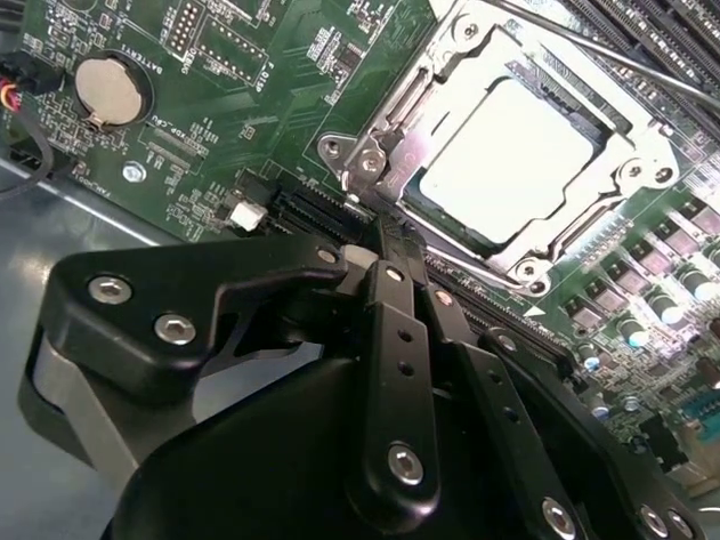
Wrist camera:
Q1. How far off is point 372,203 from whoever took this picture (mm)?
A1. 155mm.

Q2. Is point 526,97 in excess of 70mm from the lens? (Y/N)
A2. Y.

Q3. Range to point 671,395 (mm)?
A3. 201mm.

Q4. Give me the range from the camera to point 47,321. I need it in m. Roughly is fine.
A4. 0.07m.

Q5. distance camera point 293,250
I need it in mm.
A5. 106mm.

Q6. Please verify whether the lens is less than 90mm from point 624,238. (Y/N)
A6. N.

